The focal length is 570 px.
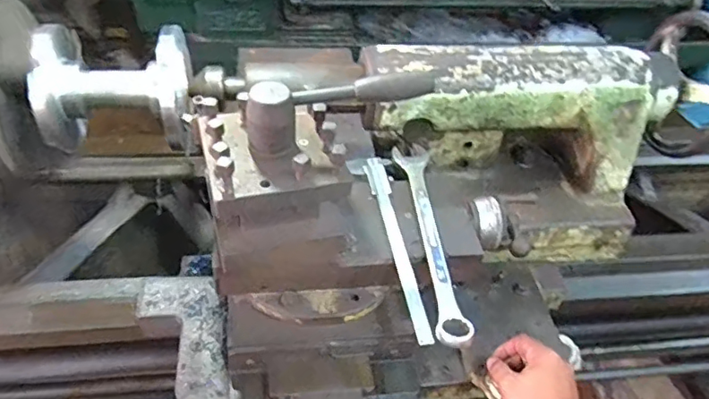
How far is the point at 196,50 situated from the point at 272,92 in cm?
173.8

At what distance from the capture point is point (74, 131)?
2.459 ft

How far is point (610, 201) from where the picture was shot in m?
0.863

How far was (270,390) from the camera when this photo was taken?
0.646 metres

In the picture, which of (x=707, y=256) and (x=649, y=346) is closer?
(x=707, y=256)

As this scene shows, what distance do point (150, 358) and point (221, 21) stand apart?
1535 millimetres

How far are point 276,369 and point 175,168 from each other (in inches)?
18.56

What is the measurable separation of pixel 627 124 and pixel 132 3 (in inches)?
70.06

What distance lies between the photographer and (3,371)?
0.830 metres

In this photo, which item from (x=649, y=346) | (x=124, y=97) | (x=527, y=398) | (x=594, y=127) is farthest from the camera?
(x=649, y=346)

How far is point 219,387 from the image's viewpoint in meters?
0.653

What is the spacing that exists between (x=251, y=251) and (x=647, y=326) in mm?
731

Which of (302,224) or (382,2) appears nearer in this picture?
(302,224)

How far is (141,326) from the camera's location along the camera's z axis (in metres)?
0.733

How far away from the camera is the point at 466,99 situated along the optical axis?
771 millimetres

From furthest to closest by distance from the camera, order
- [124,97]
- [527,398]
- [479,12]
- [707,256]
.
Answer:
[479,12] > [707,256] > [124,97] > [527,398]

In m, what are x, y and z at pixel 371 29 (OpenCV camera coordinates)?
(0.072, -0.706, 2.347)

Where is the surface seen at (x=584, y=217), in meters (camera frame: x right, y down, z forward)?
(0.346, 0.028, 0.855)

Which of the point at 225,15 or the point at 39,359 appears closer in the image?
the point at 39,359

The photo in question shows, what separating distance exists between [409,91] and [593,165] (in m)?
0.427

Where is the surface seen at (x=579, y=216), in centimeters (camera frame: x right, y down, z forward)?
(33.7, 2.6, 85.0)

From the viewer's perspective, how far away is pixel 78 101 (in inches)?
28.67

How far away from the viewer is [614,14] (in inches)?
91.04
